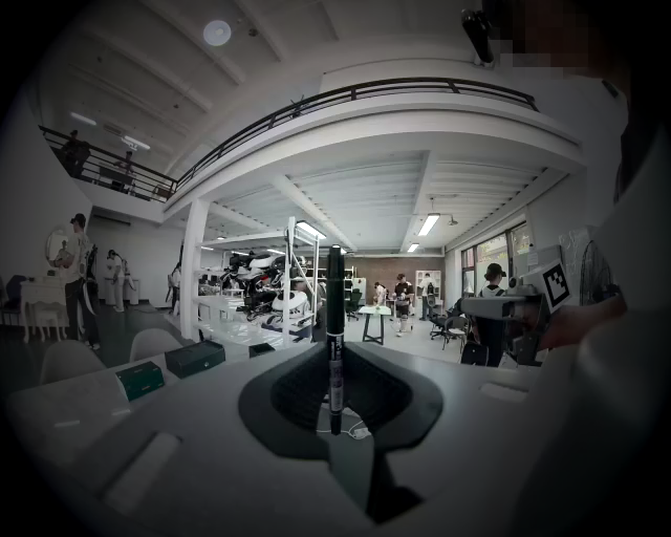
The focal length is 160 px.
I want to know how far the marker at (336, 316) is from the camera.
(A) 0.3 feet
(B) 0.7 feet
A
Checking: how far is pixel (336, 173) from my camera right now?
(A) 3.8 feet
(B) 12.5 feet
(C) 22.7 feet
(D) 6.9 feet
D
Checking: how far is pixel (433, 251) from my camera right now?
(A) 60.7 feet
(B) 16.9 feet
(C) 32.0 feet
B
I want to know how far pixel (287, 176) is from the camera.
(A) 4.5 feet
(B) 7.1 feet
B
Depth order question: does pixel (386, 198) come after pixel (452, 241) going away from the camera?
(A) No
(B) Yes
A
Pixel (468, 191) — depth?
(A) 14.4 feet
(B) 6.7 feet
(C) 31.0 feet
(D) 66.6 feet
B
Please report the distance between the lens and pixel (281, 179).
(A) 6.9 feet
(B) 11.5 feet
A
